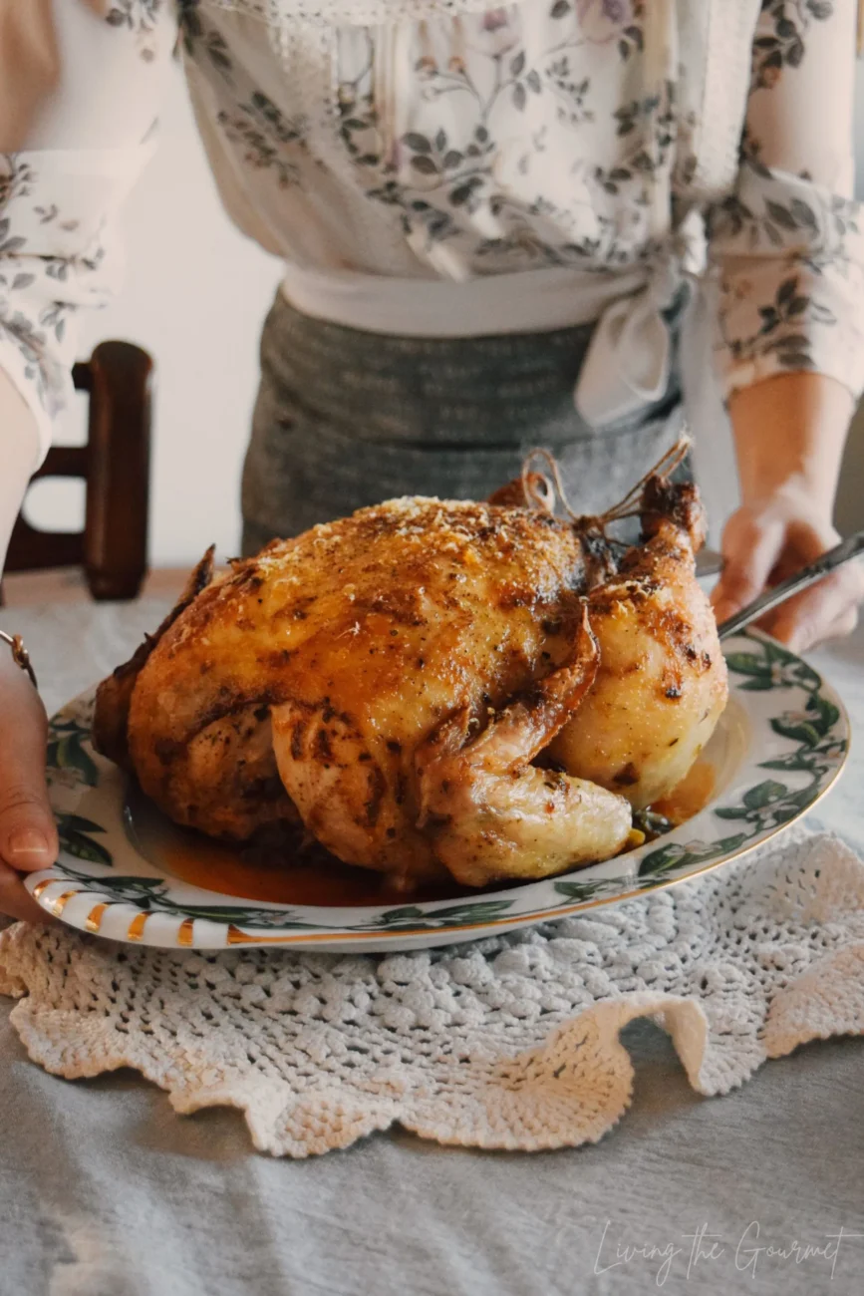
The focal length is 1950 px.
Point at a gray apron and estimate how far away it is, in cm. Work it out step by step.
Pixel: (426, 420)
Endpoints: (254, 428), (678, 413)
Apparent size = √((678 - 254)² + (428 - 413)²) = 424 px
Real size ≈ 28.8 cm
Depth = focal length × real size / apparent size = 1950 × 28.8 / 424 = 132.5 cm
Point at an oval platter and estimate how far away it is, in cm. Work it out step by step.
Pixel: (169, 910)
Endpoints: (40, 897), (837, 774)
Apparent size = √((837 - 40)² + (897 - 774)²) = 806 px
Real size ≈ 36.7 cm
Depth = focal length × real size / apparent size = 1950 × 36.7 / 806 = 88.8 cm
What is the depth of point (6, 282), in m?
1.036
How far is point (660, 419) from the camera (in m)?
1.366
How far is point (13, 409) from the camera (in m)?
1.014
